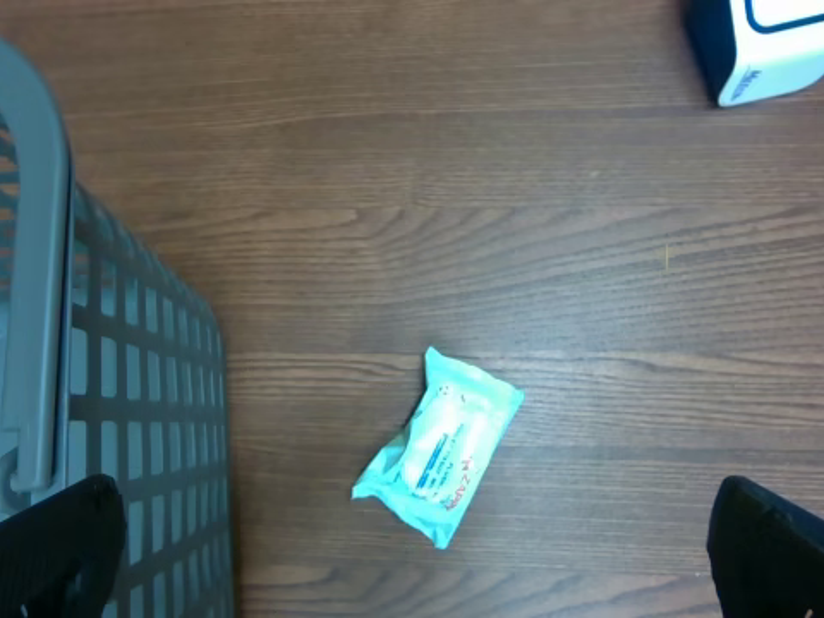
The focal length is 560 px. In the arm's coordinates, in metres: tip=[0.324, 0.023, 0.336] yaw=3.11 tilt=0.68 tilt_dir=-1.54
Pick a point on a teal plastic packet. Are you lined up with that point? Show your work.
Teal plastic packet: at (423, 474)
Spot straight below the gripper: (425, 453)
Error right in the picture ≈ -0.002 m
Error up in the picture ≈ -0.014 m
Picture right, in the arm's axes = (cos(yaw), sin(yaw)) = (cos(3.11), sin(3.11)) = (-1.000, 0.032)
Picture up, in the arm's axes = (-sin(yaw), cos(yaw)) = (-0.032, -1.000)
Move = error right × picture right + error up × picture up = -0.002 × (-1.000, 0.032) + (-0.014) × (-0.032, -1.000) = (0.002, 0.014) m
New position = tip + move = (0.324, 0.023) + (0.002, 0.014) = (0.326, 0.037) m
Distance to move = √(0.002² + 0.014²) = 0.014 m
Lined up (within 0.02 m)? 0.014 < 0.02, so yes
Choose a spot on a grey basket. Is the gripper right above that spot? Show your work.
Grey basket: at (40, 342)
Spot straight below the gripper: (425, 453)
Error right in the picture ≈ -0.115 m
Error up in the picture ≈ 0.038 m
Picture right, in the arm's axes = (cos(yaw), sin(yaw)) = (cos(3.11), sin(3.11)) = (-1.000, 0.032)
Picture up, in the arm's axes = (-sin(yaw), cos(yaw)) = (-0.032, -1.000)
Move = error right × picture right + error up × picture up = -0.115 × (-1.000, 0.032) + 0.038 × (-0.032, -1.000) = (0.114, -0.042) m
New position = tip + move = (0.324, 0.023) + (0.114, -0.042) = (0.438, -0.019) m
Distance to move = √(0.114² + (-0.042)²) = 0.121 m
Lined up (within 0.02 m)? 0.121 ≥ 0.02, so no
